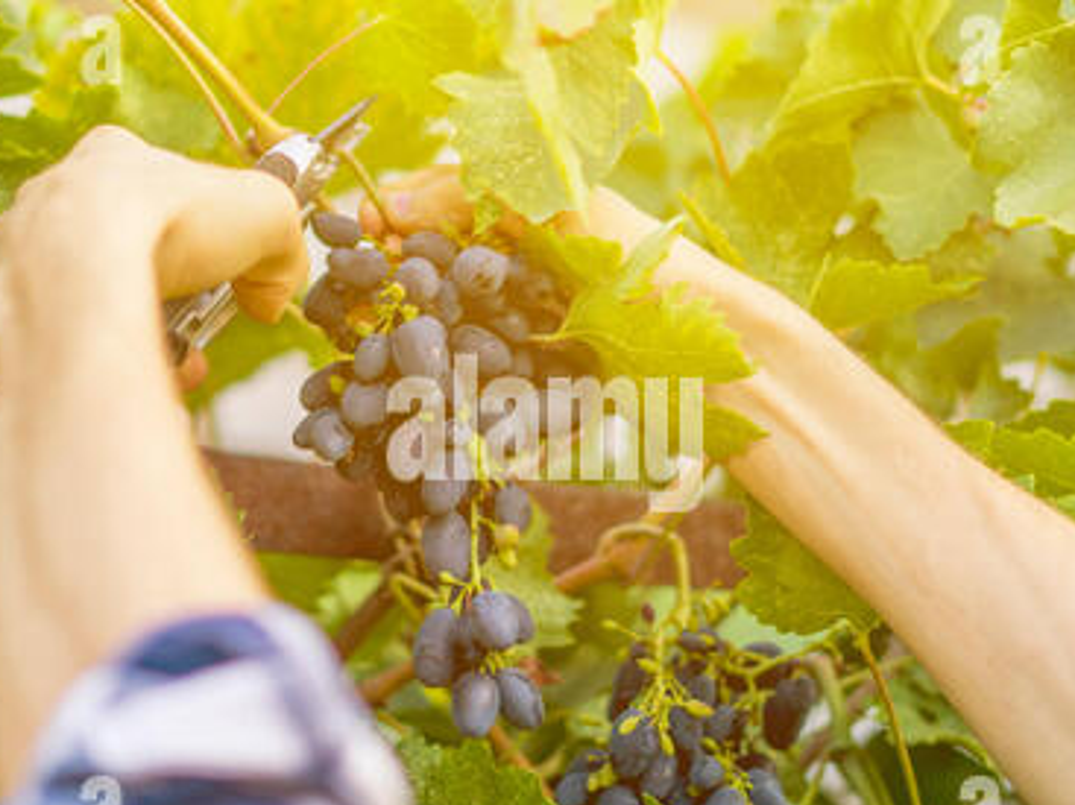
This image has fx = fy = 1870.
The overall length of the bunch of grapes at pixel (458, 461) works out to 8 in.
The bunch of grapes at pixel (458, 461) and the pruning shears at pixel (306, 188) sit about 5 in from each other.
The bunch of grapes at pixel (458, 461) is approximately 4 in in width.
